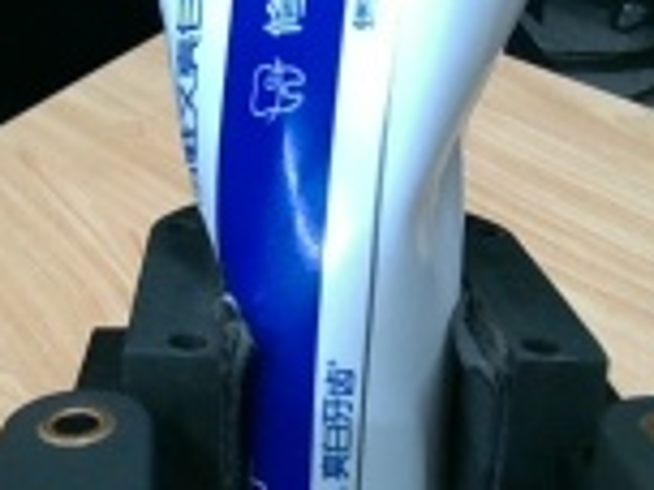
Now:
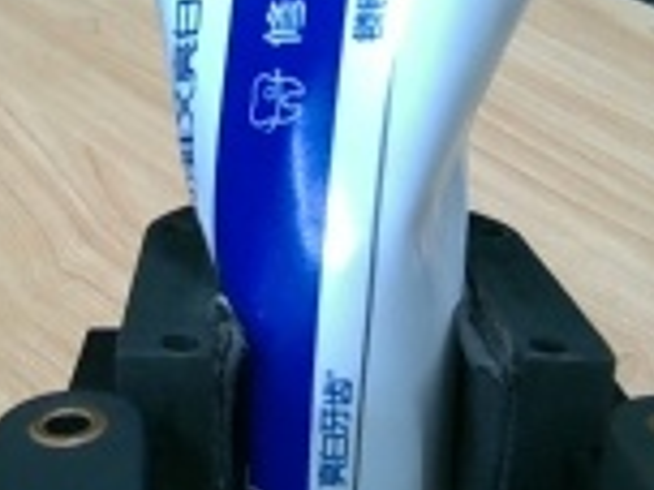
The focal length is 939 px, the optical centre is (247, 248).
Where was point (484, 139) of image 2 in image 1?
hidden
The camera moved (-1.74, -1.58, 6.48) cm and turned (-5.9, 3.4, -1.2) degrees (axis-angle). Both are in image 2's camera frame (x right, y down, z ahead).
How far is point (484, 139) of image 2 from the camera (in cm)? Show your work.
Match in image 1: hidden, so can't triangulate
Depth ≈ 38.3 cm
